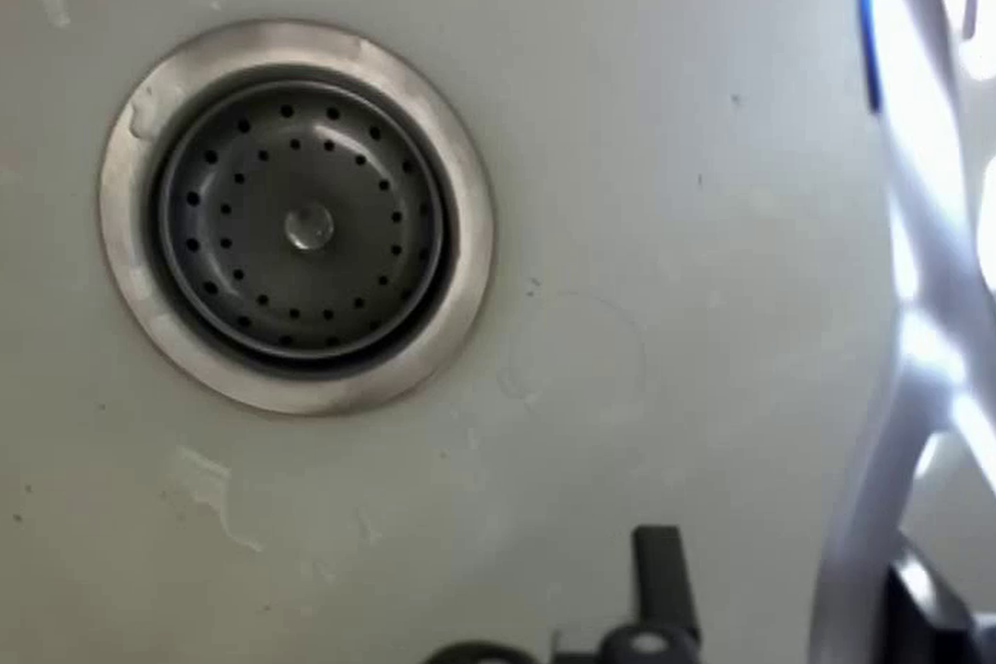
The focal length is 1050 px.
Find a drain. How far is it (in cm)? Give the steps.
Location: (292, 183)
Opposite edges: (102, 218), (491, 218)
Size in the image = 491 - 102 = 389 px
True size ≈ 11.0 cm
Depth = focal length * true size / size in the image = 1050 * 11.0 / 389 = 29.7 cm
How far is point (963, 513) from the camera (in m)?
0.326
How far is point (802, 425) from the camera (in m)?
0.315
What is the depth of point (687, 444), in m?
0.318
